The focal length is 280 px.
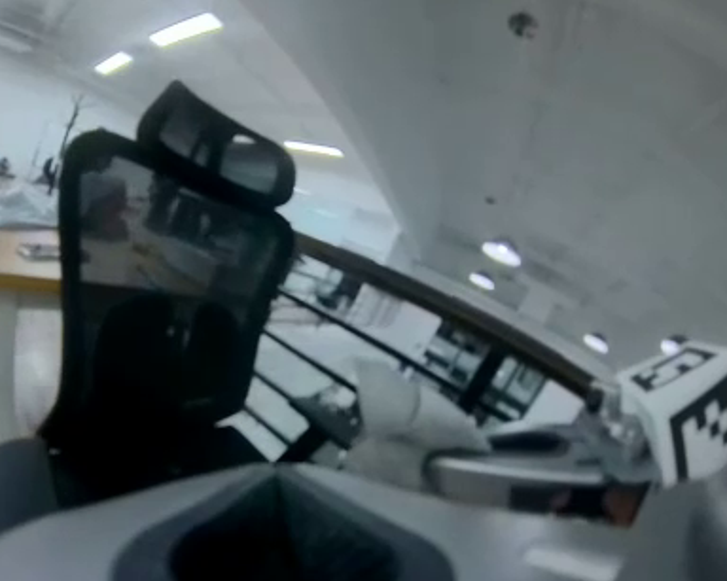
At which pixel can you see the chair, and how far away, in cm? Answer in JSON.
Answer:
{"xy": [161, 322], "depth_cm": 41.1}

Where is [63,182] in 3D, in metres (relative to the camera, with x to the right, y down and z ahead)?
(-0.398, -0.174, 0.247)

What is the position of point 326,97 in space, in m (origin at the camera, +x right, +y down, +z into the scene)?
(-0.199, -1.494, 2.034)

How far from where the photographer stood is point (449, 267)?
6.92 m

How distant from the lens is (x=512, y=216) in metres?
4.51

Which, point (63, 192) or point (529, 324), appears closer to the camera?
point (63, 192)

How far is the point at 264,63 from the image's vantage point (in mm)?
2999

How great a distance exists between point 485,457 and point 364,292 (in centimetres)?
494.7

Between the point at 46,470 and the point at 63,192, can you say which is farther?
the point at 63,192

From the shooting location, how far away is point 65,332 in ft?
0.84

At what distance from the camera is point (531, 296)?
5.84m

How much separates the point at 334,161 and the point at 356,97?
2.99 metres

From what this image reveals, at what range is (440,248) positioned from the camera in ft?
21.13

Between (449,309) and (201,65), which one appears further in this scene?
(201,65)

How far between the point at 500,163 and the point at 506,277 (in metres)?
3.09

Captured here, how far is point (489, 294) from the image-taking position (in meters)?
6.44

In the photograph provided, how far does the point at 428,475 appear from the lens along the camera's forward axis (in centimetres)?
16.5

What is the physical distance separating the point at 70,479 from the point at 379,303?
212.56 inches
